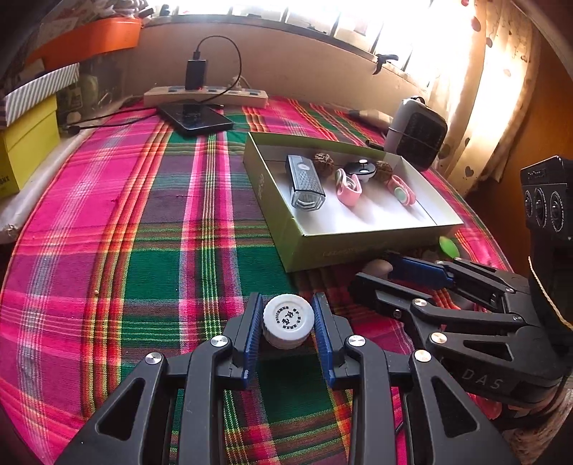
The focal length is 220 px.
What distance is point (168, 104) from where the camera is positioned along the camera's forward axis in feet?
0.965

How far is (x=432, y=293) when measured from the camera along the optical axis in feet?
0.568

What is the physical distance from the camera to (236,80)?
1.179ft

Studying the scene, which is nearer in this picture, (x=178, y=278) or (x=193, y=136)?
(x=178, y=278)

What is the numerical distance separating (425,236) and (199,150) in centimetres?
26.0

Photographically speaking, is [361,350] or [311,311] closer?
[361,350]

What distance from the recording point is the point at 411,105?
28.6 centimetres

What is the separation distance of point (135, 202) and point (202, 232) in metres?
0.072

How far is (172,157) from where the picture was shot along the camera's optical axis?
206 mm

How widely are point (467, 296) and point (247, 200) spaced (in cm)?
19.6

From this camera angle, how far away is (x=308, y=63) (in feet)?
1.482

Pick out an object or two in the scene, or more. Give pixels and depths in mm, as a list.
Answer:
- small white bottle (288, 322): 107 mm

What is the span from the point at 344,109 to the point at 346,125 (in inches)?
6.67

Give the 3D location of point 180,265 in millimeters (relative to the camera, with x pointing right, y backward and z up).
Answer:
(-69, -132, -15)

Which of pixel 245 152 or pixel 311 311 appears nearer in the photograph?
pixel 311 311

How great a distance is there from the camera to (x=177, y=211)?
160 millimetres

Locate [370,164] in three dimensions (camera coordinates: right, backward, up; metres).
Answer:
(0.107, -0.257, 0.101)

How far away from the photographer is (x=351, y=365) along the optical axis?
0.230 feet
